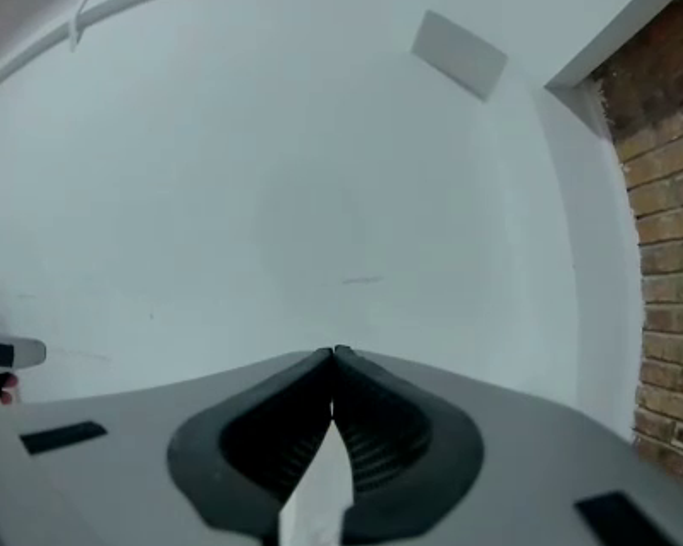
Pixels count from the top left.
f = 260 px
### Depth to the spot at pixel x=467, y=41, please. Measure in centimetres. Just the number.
38.2

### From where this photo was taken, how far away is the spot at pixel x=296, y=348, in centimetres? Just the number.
50.7

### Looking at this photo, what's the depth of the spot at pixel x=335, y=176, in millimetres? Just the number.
505

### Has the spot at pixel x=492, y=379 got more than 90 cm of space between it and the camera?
no

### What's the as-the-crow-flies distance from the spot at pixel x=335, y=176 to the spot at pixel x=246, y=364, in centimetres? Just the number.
42.5

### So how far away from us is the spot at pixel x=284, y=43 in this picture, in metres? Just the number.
0.496

